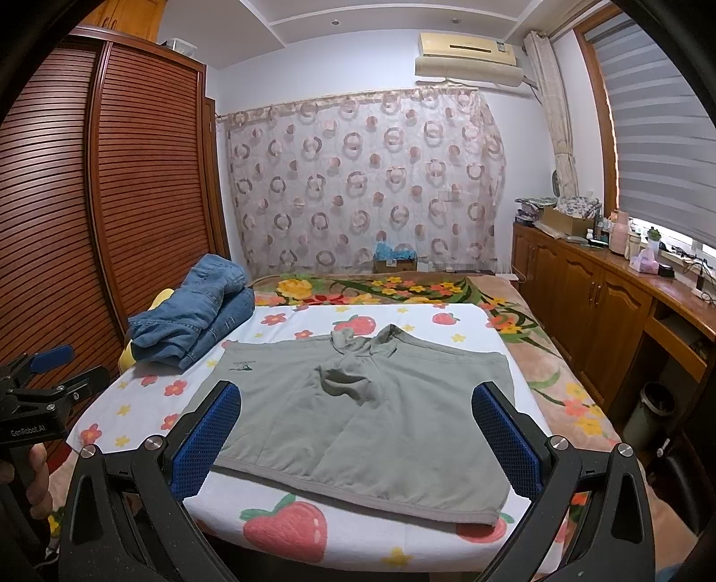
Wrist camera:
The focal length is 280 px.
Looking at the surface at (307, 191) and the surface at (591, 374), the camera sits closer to the surface at (591, 374).
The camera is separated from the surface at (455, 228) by 2.01 meters.
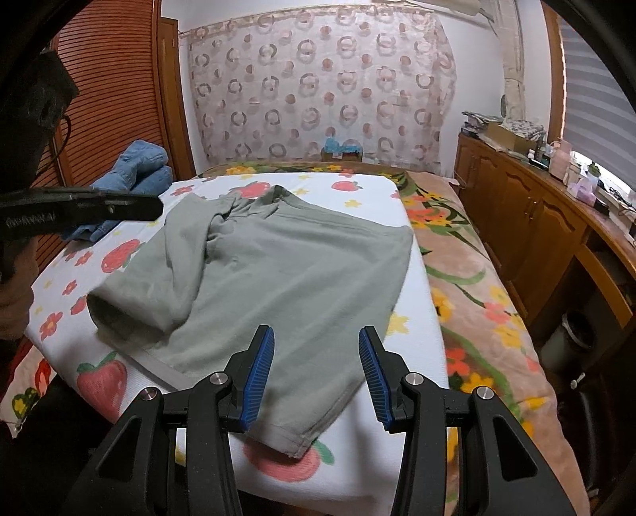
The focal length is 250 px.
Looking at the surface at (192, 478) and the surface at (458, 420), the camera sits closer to the surface at (192, 478).
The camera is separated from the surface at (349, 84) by 1.56 meters.
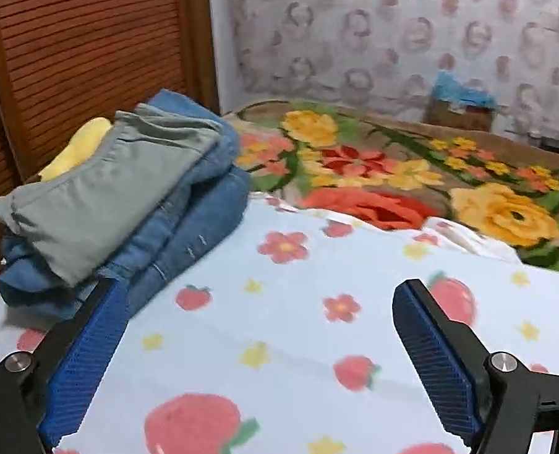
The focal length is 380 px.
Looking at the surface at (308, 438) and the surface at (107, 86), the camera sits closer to the surface at (308, 438).
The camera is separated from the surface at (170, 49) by 1.16 meters.
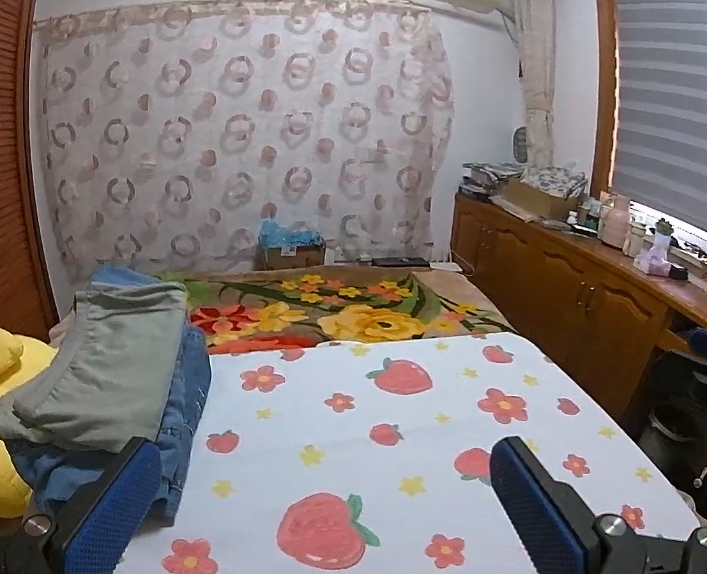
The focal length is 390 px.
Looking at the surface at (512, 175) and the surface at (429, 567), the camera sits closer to the surface at (429, 567).
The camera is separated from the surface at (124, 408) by 0.26 meters.
